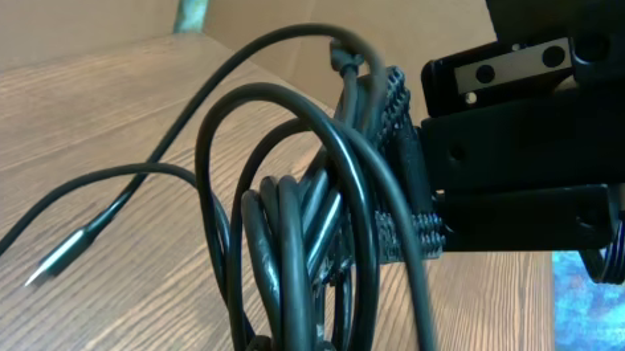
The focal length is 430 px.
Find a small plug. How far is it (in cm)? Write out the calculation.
Position in the image: (78, 241)
Endpoints: (30, 284), (89, 233)
Size in the image = √((89 - 30)² + (284 - 233)²) = 78 px
Real size ≈ 7.0 cm
Distance = focal length · real size / size in the image = 430 · 7.0 / 78 = 38.6 cm
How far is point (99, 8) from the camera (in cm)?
65.0
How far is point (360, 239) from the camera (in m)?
0.103
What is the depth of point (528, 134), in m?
0.131
